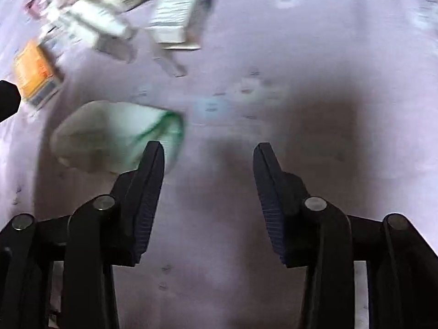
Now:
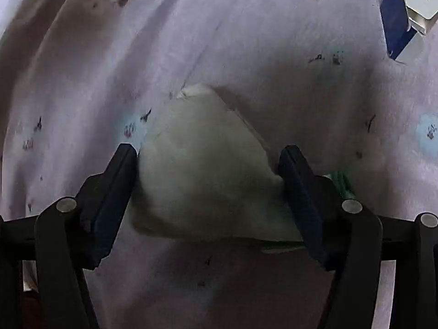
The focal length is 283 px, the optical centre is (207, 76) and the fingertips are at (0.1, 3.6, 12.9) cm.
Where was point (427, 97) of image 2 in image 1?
[203, 87]
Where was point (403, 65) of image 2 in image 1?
[182, 76]
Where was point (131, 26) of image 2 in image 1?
[49, 120]
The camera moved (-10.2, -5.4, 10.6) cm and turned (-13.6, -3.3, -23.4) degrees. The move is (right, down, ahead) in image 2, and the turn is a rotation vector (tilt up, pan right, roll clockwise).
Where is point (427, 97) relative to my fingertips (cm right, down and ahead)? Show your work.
Same point in image 1: (203, 87)
Lens distortion: too large to triangulate
Depth ≈ 11.8 cm
Right of the camera ≈ 11.9 cm
Down from the camera ≈ 1.2 cm
From the fingertips = (right, down, depth) - fingertips = (11.9, 1.2, 11.8) - (0.1, 3.6, 12.9) = (11.8, -2.4, -1.1) cm
Between the fingers? no
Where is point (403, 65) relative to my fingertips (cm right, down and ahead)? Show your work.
Same point in image 1: (182, 76)
Lens distortion: too large to triangulate
Depth ≈ 12.8 cm
Right of the camera ≈ 10.8 cm
Down from the camera ≈ -0.6 cm
From the fingertips = (right, down, depth) - fingertips = (10.8, -0.6, 12.8) - (0.1, 3.6, 12.9) = (10.7, -4.2, -0.1) cm
Between the fingers? no
